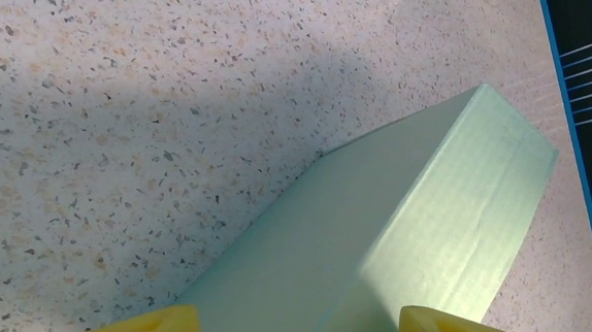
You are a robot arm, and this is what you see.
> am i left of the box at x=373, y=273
Yes
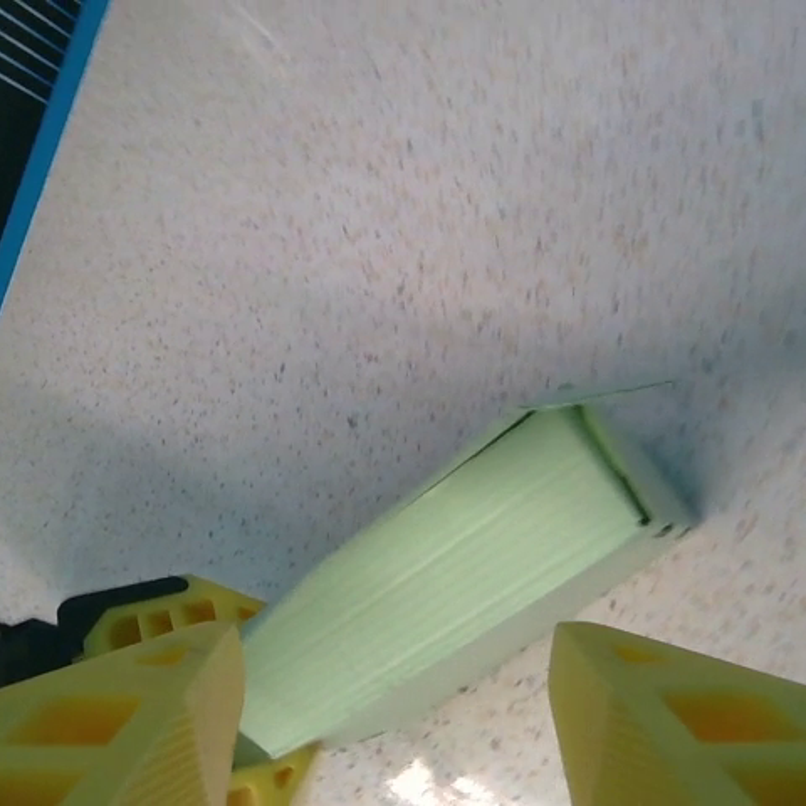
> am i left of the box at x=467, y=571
Yes
